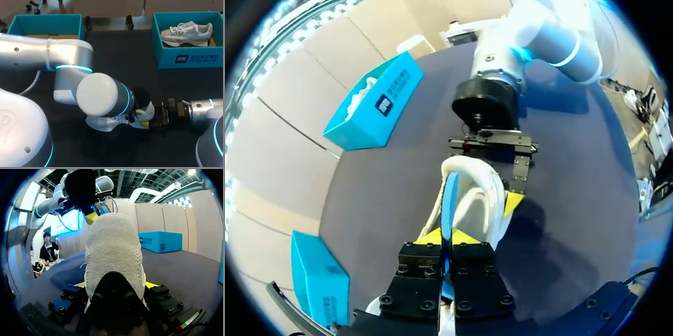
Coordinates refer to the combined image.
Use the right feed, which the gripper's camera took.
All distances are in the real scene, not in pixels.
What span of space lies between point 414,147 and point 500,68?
0.255 meters

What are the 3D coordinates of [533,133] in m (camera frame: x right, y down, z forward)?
(0.163, -0.071, 0.241)

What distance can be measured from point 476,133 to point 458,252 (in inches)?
6.68

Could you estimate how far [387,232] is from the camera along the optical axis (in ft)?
0.927

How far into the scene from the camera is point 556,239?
0.158 meters

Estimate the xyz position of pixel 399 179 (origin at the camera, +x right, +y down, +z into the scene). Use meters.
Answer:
(-0.110, 0.020, 0.325)

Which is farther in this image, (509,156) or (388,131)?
(388,131)

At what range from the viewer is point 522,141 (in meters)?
0.164

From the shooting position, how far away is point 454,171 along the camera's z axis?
13.5 cm

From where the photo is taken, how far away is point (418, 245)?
86mm

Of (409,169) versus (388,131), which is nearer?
(409,169)

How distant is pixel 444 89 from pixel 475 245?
0.441m

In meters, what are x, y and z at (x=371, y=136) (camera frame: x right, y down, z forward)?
(-0.207, -0.094, 0.358)

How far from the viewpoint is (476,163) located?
0.128 m

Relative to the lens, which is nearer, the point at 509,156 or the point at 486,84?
the point at 486,84

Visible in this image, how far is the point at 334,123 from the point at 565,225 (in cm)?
76.0

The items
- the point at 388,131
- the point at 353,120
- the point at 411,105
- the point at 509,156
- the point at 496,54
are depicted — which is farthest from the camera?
the point at 411,105

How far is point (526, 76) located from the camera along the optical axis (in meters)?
0.305

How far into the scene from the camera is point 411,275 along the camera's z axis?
6.5 centimetres

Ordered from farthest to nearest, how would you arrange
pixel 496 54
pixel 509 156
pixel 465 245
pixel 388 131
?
pixel 388 131 → pixel 509 156 → pixel 496 54 → pixel 465 245

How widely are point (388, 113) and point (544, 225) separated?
0.466 metres

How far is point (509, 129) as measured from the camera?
6.94 inches
